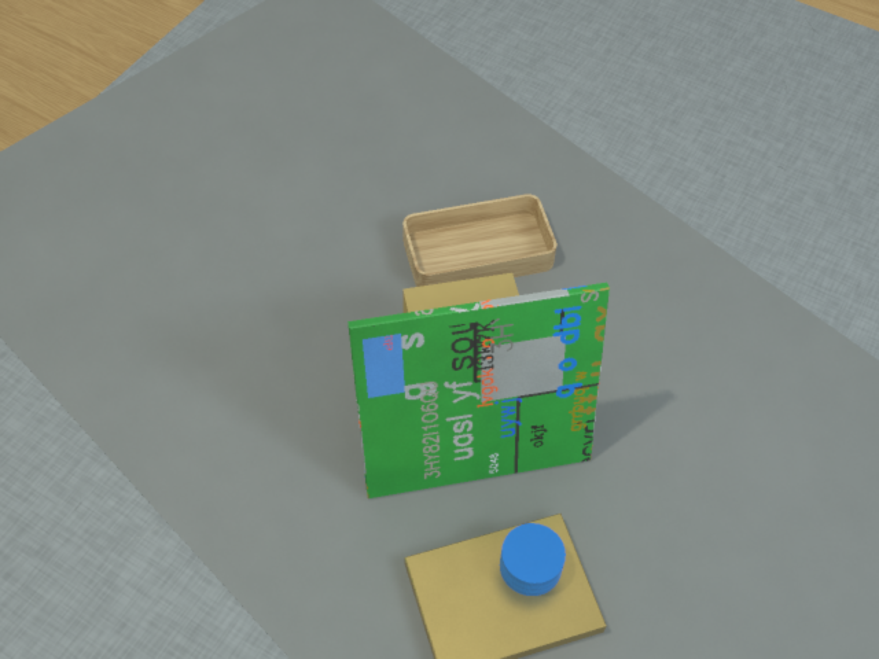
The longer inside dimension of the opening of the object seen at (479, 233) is 0.071 m.
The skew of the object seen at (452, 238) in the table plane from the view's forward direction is 75°.
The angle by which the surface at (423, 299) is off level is 0°.
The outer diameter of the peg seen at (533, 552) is 0.027 m.
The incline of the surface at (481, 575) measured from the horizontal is 0°.
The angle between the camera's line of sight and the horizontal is 56°.
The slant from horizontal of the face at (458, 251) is 0°.
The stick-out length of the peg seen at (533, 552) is 0.014 m.
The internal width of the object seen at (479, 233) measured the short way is 0.038 m.
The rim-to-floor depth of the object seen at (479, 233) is 0.014 m.
